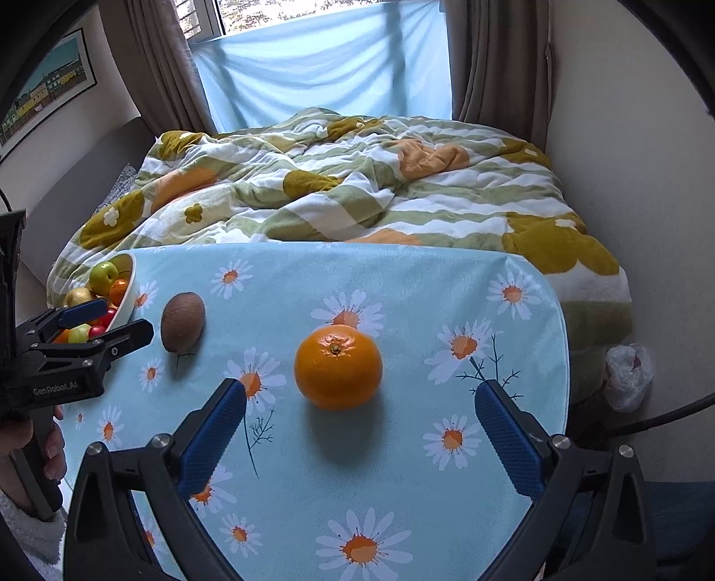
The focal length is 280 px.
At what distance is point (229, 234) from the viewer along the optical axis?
0.583 meters

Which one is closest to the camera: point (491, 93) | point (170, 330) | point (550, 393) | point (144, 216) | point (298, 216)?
point (550, 393)

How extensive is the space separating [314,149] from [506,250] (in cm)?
78.0

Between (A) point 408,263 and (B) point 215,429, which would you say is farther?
(A) point 408,263

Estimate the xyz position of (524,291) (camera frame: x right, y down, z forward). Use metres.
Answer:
(0.153, -0.013, 0.219)

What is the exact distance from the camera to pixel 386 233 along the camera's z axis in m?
0.510

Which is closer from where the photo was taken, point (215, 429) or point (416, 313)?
point (215, 429)

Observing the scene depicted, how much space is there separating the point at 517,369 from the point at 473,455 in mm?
76

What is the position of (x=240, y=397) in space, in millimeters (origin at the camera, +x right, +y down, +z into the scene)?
(-50, 39, 105)

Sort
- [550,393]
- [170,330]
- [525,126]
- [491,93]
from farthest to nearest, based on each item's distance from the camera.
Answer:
[525,126], [491,93], [170,330], [550,393]

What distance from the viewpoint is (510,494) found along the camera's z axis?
0.134 meters

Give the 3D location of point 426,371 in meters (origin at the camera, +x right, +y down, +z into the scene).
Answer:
(0.051, 0.049, 0.198)

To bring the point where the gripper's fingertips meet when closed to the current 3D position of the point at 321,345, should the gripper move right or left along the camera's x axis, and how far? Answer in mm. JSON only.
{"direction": "left", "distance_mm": 24}

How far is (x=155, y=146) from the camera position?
2.639 ft

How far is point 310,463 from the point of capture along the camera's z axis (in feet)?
0.554

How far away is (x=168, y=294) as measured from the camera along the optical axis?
0.933 feet

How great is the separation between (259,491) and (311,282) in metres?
0.191

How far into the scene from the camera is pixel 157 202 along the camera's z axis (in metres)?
0.720

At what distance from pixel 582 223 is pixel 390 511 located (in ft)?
1.927

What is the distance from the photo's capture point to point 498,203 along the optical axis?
0.565 m

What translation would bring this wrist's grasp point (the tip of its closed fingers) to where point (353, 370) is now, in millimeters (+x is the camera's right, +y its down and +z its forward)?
(-4, 2, 31)

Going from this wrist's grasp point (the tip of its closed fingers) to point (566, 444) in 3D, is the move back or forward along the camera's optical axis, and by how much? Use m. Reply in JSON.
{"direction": "back", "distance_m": 0.070}

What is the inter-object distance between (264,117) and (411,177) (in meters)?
1.122

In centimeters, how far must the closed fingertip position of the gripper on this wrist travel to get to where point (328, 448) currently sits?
8.1

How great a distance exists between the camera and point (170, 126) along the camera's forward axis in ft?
3.363

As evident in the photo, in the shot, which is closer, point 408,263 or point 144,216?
point 408,263

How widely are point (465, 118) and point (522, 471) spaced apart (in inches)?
52.51
